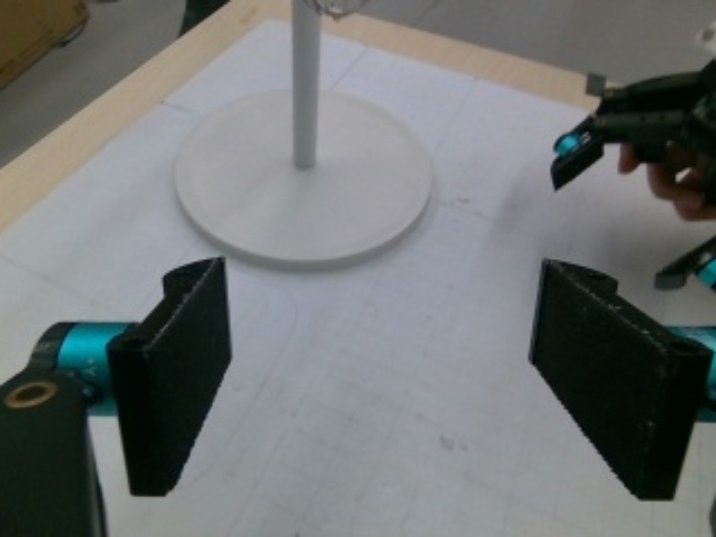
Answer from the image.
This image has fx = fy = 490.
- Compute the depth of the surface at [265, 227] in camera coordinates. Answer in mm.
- 350 mm
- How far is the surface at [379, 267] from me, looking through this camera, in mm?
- 351 mm
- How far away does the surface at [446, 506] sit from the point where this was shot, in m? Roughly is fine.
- 0.26 m
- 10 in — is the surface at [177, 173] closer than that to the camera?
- no
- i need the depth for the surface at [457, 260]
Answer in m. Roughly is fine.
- 0.36 m
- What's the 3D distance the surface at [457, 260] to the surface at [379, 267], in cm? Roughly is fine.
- 6 cm
